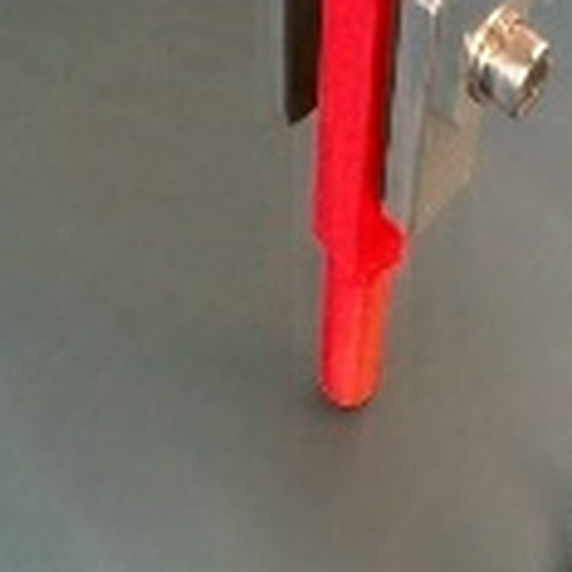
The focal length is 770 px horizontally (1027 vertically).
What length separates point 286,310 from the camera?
0.216 m

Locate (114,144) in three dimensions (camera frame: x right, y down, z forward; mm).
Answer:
(-53, -33, 242)

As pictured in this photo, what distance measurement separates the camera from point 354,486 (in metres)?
0.192

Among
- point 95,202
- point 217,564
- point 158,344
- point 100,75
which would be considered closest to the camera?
point 217,564

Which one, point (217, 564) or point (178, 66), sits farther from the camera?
point (178, 66)

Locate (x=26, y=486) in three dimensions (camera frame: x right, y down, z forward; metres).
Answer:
(-0.063, 0.037, 0.190)

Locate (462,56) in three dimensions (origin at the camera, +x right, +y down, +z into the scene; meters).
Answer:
(0.027, -0.027, 0.117)

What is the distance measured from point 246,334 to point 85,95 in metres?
0.088

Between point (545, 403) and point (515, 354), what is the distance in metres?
0.013

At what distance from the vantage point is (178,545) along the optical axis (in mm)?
184

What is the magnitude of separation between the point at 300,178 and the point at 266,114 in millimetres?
23

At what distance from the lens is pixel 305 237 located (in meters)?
0.228

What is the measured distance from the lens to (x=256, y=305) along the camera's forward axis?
21.6 centimetres

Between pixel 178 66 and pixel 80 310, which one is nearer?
pixel 80 310

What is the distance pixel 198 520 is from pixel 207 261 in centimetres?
6.0

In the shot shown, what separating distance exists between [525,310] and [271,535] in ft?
0.291

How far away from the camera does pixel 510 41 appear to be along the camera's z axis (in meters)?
0.115

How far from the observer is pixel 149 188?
9.24 inches

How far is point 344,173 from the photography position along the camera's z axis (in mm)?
153

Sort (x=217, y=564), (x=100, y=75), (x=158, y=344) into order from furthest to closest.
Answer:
(x=100, y=75), (x=158, y=344), (x=217, y=564)

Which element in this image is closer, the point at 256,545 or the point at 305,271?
the point at 256,545

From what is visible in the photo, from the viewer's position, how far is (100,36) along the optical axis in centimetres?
26.5

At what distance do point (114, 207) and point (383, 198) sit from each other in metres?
0.102
